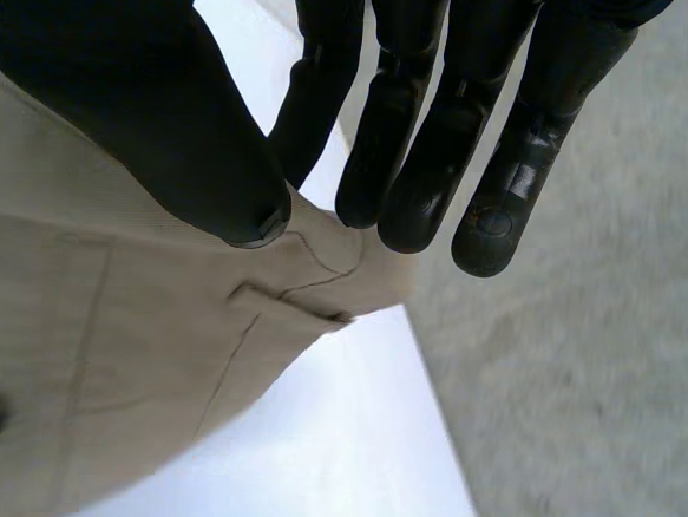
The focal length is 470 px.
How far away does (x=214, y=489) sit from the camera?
0.259 meters

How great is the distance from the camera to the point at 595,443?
473 millimetres

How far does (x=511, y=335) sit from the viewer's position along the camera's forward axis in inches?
21.40

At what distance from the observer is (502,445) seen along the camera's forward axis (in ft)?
1.716

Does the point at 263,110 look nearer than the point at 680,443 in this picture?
No

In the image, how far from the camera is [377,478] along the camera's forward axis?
1.284 feet

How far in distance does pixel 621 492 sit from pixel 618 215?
0.283 m

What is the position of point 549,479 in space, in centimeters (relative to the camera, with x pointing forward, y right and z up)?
(48.9, 21.8, -23.5)

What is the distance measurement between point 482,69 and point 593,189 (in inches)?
18.63

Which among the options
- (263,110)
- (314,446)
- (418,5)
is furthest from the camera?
(263,110)

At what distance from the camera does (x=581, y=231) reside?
52.5 cm

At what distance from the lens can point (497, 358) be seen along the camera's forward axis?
0.547m

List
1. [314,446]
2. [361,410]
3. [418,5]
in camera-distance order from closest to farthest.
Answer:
[418,5] → [314,446] → [361,410]

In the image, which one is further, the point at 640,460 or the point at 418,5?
the point at 640,460

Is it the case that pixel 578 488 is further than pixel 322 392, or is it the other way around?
pixel 578 488

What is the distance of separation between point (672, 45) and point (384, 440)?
1.713 feet

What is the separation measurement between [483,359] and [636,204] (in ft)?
0.782

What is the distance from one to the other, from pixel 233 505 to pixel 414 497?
0.734 feet

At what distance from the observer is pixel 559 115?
116 millimetres

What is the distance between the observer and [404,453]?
448mm

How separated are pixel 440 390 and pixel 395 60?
1.662 ft

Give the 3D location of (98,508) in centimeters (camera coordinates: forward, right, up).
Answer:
(20.7, -11.2, -11.4)

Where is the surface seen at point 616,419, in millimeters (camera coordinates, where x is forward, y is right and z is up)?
(467, 276, -163)
